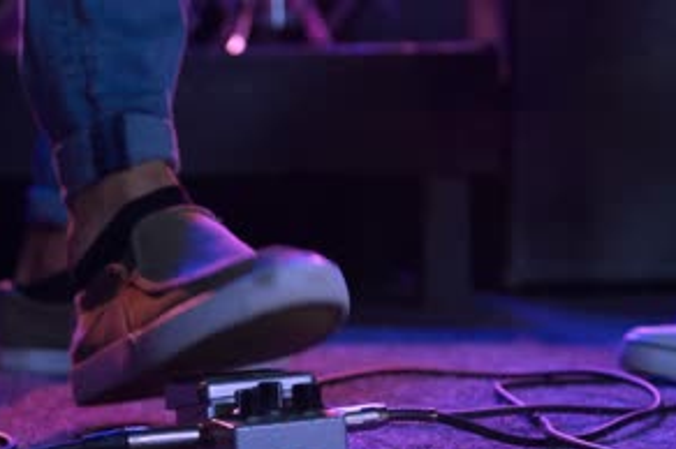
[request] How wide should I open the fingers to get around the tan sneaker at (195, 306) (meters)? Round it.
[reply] 0.12
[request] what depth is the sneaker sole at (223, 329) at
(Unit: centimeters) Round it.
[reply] 123
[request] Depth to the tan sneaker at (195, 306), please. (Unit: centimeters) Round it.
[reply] 124
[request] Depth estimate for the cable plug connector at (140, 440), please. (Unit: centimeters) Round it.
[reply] 116
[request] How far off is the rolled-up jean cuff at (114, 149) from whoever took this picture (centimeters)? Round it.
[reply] 136
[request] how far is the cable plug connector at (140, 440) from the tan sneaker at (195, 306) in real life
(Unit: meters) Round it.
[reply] 0.12
